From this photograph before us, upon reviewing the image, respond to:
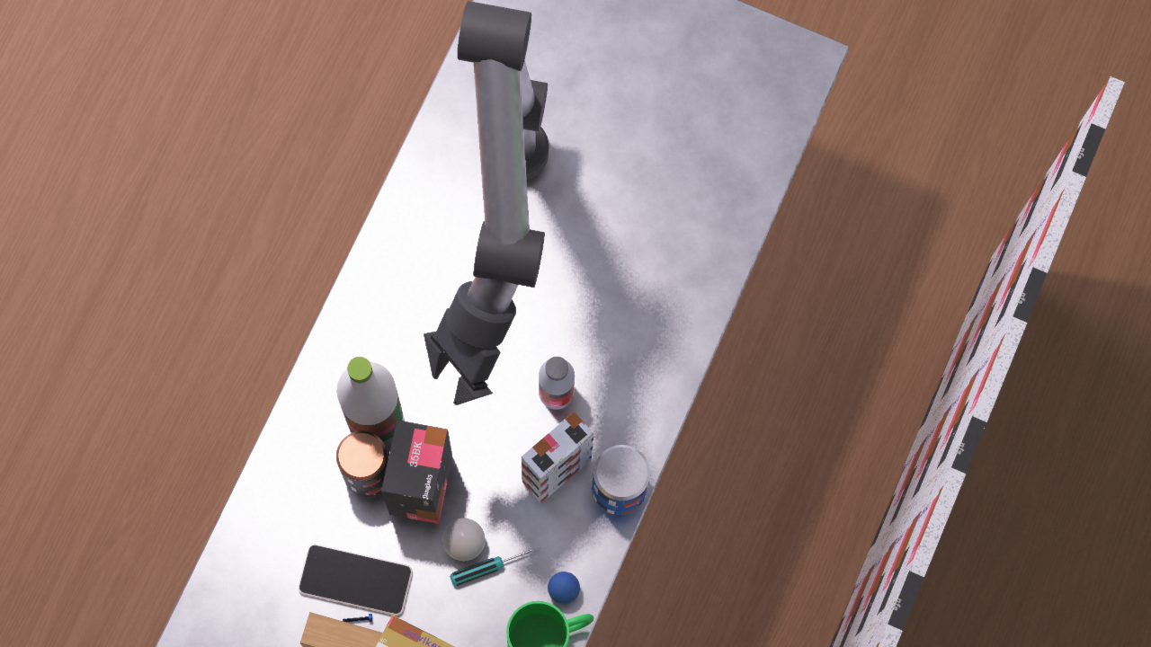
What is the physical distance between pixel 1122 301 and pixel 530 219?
1.174 metres

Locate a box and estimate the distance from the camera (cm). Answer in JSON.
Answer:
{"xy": [557, 456], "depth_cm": 290.7}

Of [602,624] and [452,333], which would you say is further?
[602,624]

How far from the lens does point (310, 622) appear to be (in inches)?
116.33

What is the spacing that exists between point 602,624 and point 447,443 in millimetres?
807

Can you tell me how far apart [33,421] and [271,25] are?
78.7 centimetres

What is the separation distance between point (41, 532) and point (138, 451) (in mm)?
201

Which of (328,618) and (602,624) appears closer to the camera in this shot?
(328,618)

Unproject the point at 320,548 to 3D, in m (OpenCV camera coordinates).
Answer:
(-0.339, 0.299, 3.032)

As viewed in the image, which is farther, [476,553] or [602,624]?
[602,624]

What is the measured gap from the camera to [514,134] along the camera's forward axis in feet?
8.316

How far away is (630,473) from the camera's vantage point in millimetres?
2962

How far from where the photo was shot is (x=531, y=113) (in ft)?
9.734

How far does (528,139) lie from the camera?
121.15 inches

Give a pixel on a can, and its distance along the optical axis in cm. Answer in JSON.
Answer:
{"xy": [362, 463], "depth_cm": 294.8}

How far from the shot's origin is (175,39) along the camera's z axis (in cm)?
390.8

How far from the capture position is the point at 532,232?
259.2 centimetres

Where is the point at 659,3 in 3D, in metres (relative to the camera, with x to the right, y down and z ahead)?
(0.120, -0.457, 3.253)

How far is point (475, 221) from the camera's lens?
3163 mm
